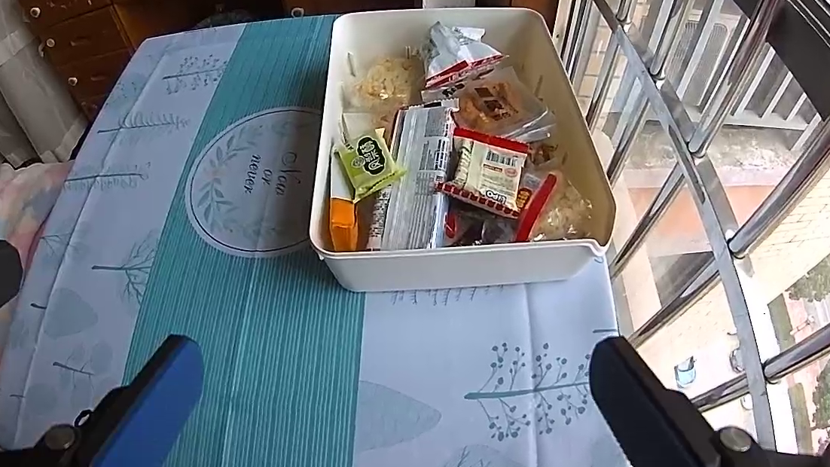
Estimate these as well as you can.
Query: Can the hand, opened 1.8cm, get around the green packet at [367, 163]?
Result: no
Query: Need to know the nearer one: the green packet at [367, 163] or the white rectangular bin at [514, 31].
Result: the green packet
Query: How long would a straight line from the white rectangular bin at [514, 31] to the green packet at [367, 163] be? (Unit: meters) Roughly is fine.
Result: 0.28m
